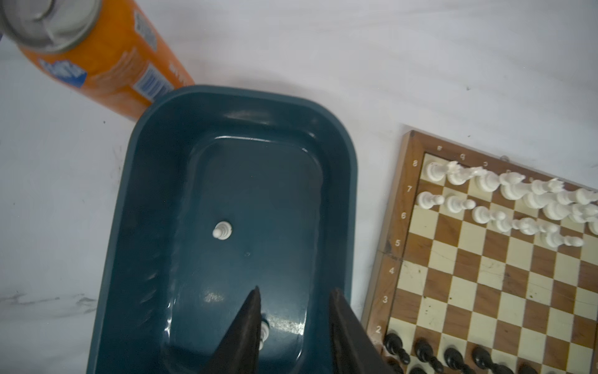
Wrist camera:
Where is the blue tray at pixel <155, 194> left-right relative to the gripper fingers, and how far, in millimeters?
114 mm left to line up with the blue tray at pixel <155, 194>.

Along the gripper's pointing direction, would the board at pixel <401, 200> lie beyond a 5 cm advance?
Yes

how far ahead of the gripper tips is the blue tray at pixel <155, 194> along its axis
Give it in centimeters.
9.0 cm from the fingertips.

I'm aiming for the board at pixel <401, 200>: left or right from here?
It's right for the board at pixel <401, 200>.

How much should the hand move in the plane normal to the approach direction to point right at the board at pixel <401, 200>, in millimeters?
In the gripper's own frame, pointing the fingers straight at the board at pixel <401, 200> calls for a shift of 105 mm right and 20 mm down.

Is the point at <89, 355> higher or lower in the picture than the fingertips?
In the picture, the point at <89, 355> appears lower than the fingertips.

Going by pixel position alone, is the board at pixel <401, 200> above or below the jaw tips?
In the photo, the board at pixel <401, 200> is above the jaw tips.

